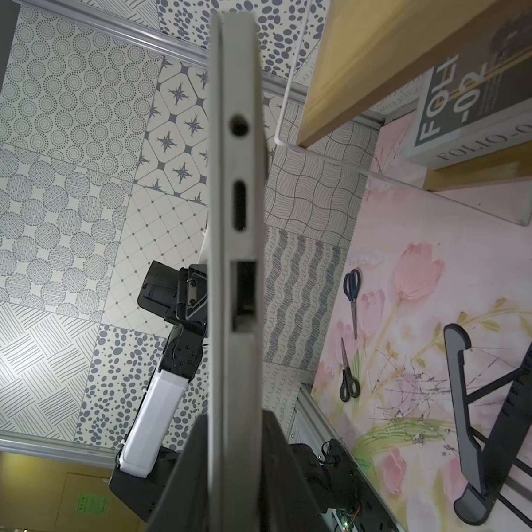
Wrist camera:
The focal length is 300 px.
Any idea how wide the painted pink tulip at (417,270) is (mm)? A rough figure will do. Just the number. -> 90
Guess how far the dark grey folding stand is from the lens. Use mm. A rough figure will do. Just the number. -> 372
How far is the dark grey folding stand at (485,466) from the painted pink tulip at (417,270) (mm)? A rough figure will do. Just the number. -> 294
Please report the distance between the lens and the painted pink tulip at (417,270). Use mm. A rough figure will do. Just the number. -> 562
